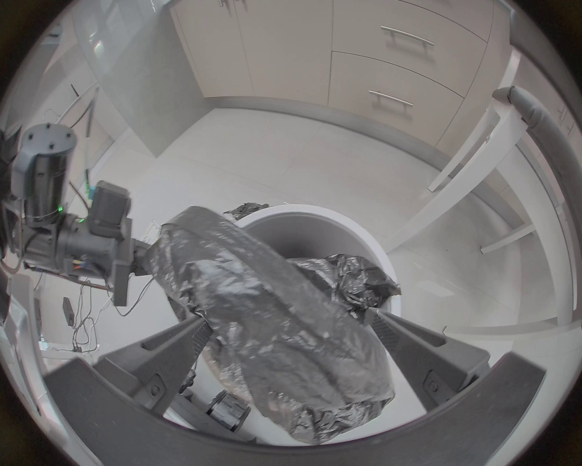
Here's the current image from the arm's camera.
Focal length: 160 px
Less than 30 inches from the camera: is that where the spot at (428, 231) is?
Yes
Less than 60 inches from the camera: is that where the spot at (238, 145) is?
Yes
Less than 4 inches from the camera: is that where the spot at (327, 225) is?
No
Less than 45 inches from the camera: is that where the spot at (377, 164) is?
Yes
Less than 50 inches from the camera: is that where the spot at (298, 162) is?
Yes
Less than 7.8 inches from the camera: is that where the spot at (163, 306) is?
No
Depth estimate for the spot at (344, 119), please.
The camera is 22.9 inches from the spot at (344, 119).
